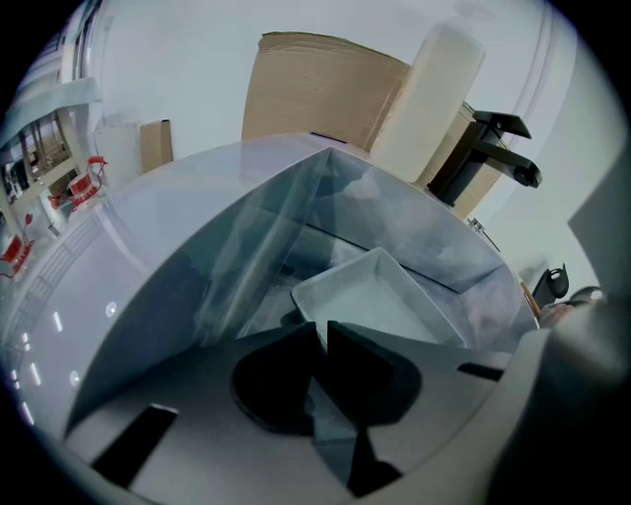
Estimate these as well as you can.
In camera coordinates, pixel <425, 311> has a depth of eighteen centimetres.
Of the two, pixel <385, 268> and pixel <213, 296>, the one nearest the camera is pixel <213, 296>.
The distance from the camera to pixel <417, 155> is fourteen centimetres.
The camera sees pixel <422, 194> at a depth of seventeen centimetres.
Relative to the camera, pixel <405, 278> sits at a depth of twenty centimetres.
From the viewpoint of this photo, pixel <344, 309> is seventeen centimetres away.
The distance of pixel <385, 268> from pixel <213, 296> is about twenty-two centimetres.
